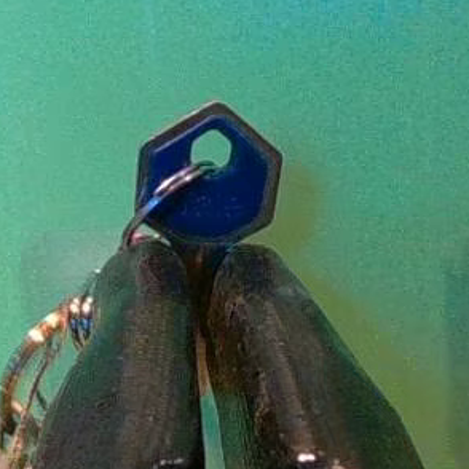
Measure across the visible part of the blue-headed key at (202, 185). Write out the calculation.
True size ≈ 2.2 cm
Edge pixels: (146, 221), (269, 144)
Size in the image = √((269 − 146)² + (221 − 144)²) = 145 px
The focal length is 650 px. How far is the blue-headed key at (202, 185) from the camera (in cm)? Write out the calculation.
Distance = focal length × true size / size in the image = 650 × 2.2 / 145 = 9.9 cm
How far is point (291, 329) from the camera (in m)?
0.074
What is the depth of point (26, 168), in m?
0.141
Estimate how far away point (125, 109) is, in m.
0.126
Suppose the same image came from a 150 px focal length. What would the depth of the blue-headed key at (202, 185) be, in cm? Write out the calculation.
Distance = focal length × true size / size in the image = 150 × 2.2 / 145 = 2.3 cm
